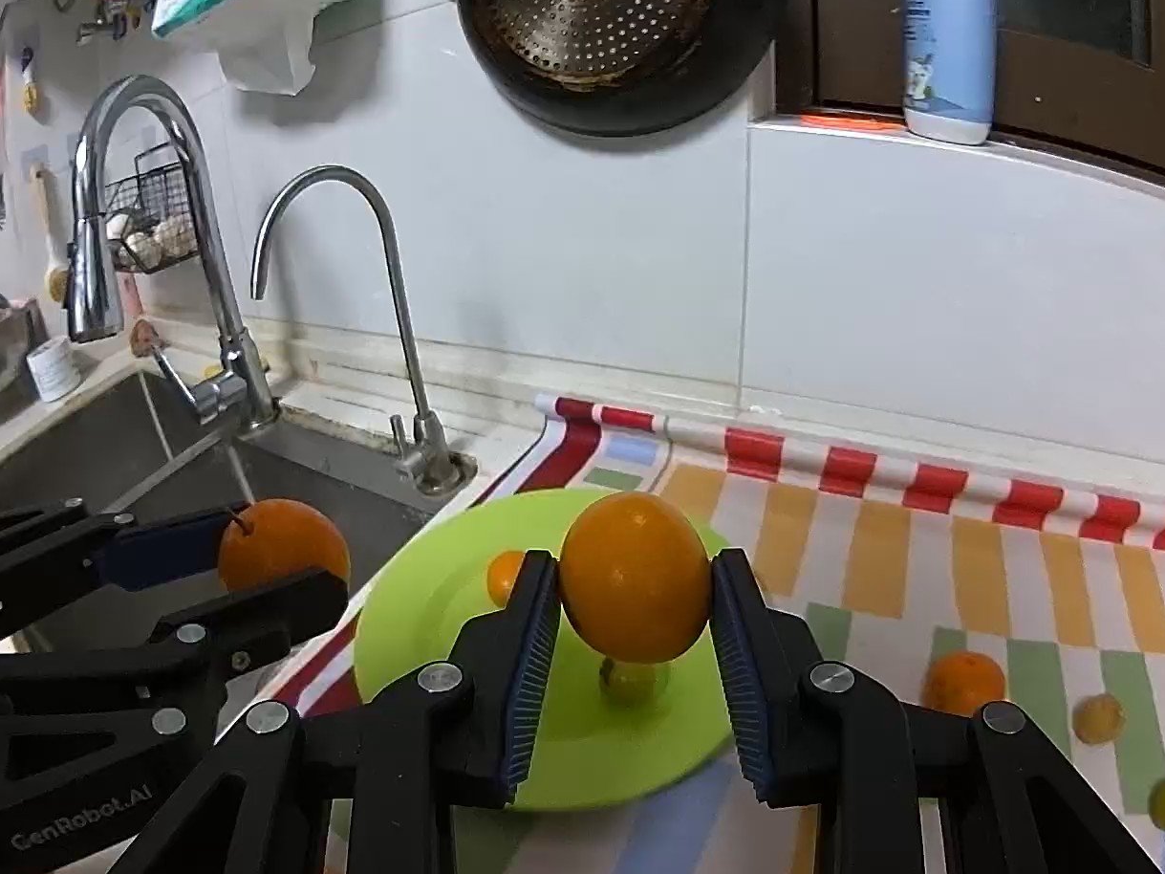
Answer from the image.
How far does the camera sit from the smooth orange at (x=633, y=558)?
Maybe 0.109 m.
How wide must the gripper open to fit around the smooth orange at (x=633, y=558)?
It measures about 0.030 m.
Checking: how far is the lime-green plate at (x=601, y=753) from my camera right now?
Around 0.231 m.
